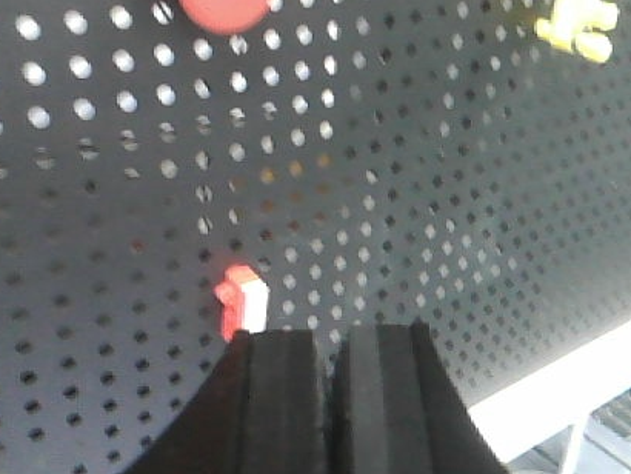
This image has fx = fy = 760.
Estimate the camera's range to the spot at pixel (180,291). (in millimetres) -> About 337 millimetres.
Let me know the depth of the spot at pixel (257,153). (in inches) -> Roughly 12.8 inches from the viewpoint.
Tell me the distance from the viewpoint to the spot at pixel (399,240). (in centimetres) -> Roughly 41.1 centimetres.
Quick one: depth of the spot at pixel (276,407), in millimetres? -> The camera is 91 millimetres from the spot at pixel (276,407).
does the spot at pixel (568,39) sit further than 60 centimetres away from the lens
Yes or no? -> no
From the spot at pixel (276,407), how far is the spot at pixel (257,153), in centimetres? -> Around 24.2 centimetres, point to point.
